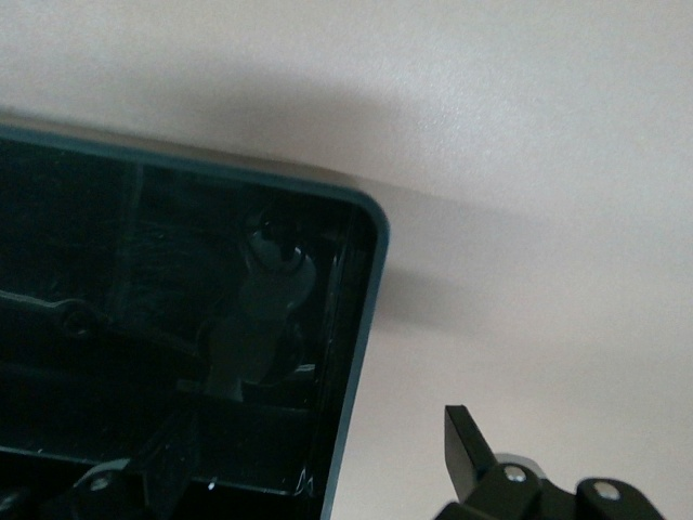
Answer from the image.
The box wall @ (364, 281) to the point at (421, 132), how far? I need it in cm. About 9 cm.
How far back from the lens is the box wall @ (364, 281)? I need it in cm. 17 cm, roughly.
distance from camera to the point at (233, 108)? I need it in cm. The point at (233, 108) sits about 21 cm away.
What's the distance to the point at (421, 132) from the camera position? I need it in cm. That's 21 cm.
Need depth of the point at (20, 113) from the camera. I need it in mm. 216 mm from the camera.
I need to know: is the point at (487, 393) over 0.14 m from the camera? Yep.
